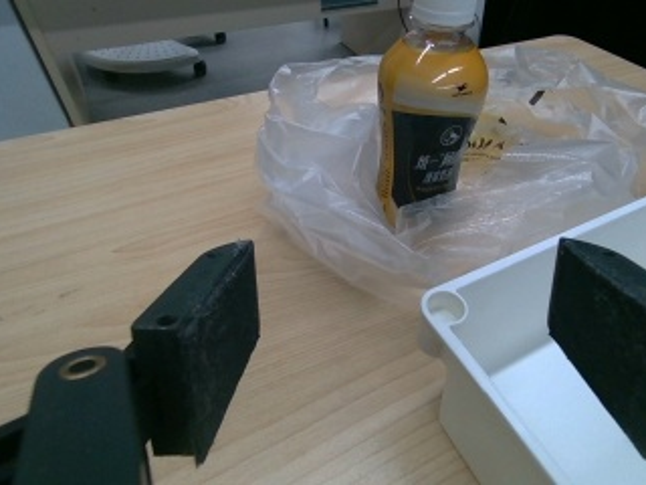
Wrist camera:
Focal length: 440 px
Please compare the surface at [590, 342] and the bottle and say which is nearer to the camera. Tell me briefly.
Looks like the surface at [590, 342].

Range to the surface at [400, 399]? (Unit: meters) Answer in a sentence.
The depth is 0.229 m.

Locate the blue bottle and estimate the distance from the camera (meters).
I can't see the blue bottle here.

